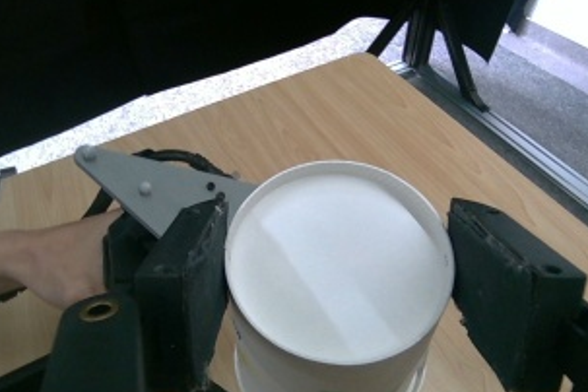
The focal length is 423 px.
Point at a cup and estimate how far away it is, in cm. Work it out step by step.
Pixel: (336, 294)
Opposite edges: (233, 299), (449, 299)
Size in pixels = 449 - 233 = 216 px
True size ~ 4.4 cm
Distance from the camera = focal length * true size / size in pixels = 423 * 4.4 / 216 = 8.6 cm
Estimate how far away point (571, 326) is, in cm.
6.8
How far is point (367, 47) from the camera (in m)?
1.743
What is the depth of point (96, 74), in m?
1.244
